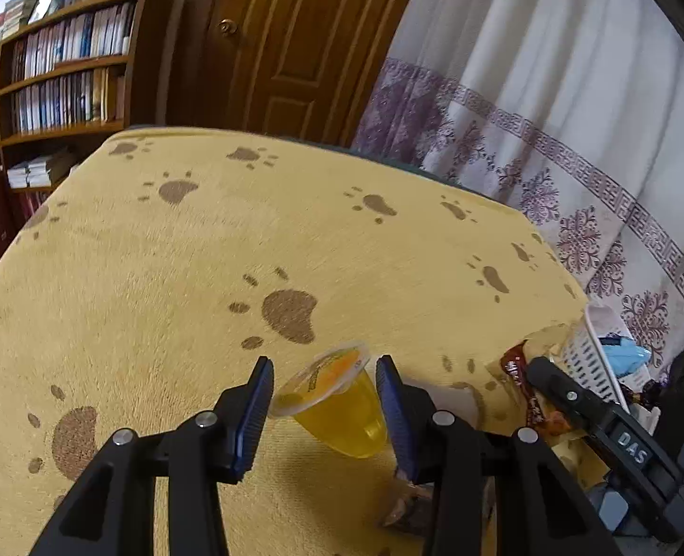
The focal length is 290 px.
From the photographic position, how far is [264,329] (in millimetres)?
176

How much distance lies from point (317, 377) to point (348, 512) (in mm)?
80

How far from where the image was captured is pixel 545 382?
0.135 m

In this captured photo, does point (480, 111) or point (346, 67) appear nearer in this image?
point (480, 111)

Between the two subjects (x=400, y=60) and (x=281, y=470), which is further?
(x=400, y=60)

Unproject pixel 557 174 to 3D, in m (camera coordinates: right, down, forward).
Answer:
(0.462, -0.223, 0.467)

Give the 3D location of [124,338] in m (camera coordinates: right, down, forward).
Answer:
(-0.129, 0.035, 0.136)

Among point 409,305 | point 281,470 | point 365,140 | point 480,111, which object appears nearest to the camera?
point 281,470

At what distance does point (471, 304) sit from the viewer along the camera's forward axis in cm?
26.4

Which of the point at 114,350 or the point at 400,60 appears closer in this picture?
the point at 114,350

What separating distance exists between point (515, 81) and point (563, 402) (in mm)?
721

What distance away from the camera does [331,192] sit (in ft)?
1.061

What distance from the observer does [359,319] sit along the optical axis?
208 millimetres

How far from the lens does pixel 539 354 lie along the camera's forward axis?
15.2cm

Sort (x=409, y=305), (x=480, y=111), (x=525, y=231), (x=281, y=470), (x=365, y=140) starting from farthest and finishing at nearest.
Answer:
1. (x=365, y=140)
2. (x=480, y=111)
3. (x=525, y=231)
4. (x=409, y=305)
5. (x=281, y=470)

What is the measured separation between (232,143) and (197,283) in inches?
10.03

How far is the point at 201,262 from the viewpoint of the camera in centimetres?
19.6

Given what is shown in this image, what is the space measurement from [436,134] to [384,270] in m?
0.579

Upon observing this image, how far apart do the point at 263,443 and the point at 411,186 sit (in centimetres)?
39.1

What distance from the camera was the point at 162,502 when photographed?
0.284 ft

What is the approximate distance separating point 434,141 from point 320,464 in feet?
2.459

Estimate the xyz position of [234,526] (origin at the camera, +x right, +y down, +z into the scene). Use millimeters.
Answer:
(-49, 116, 92)

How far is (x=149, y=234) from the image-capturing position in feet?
0.644
